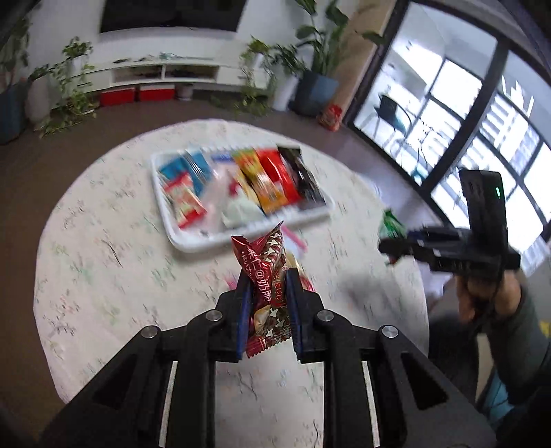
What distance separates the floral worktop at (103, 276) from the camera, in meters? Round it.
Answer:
Maybe 0.20 meters.
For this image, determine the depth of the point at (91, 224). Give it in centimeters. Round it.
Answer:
Approximately 23 centimeters.
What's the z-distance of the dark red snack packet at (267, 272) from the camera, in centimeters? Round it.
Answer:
It's 11 centimeters away.
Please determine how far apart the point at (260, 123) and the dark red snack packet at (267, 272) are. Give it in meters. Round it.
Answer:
About 1.92 meters, straight-line.
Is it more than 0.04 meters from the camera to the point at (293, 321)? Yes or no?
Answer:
Yes.
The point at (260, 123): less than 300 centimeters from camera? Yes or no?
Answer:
Yes.
